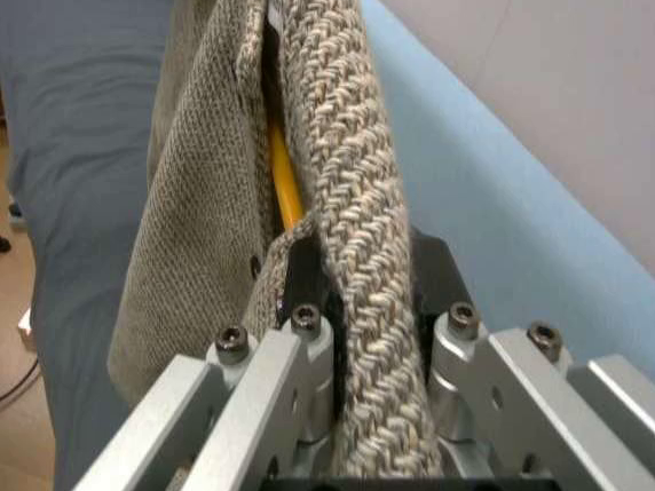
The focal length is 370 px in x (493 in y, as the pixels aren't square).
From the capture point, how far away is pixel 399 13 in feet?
2.690

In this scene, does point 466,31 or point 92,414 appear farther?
point 466,31

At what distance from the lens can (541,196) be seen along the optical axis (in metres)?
0.570

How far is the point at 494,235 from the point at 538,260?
0.074m

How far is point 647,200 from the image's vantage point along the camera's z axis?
53.7 cm

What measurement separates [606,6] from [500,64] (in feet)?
0.546

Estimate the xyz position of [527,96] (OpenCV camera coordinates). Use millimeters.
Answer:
(350, -196, 646)

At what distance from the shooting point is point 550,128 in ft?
2.054

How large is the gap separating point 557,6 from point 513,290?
0.343 m

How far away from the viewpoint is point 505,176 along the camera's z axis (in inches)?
23.69

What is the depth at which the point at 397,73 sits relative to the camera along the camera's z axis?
75.4 cm

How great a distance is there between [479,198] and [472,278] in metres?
0.104

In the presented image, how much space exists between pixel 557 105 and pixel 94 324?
777 millimetres

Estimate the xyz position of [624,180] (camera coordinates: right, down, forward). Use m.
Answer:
(0.448, -0.074, 0.555)

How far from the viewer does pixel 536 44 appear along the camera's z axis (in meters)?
0.616

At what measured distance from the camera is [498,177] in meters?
0.607

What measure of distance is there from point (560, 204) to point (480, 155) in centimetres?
13.6

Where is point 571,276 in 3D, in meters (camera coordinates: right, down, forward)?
(0.349, 0.033, 0.529)

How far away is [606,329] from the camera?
0.498 meters
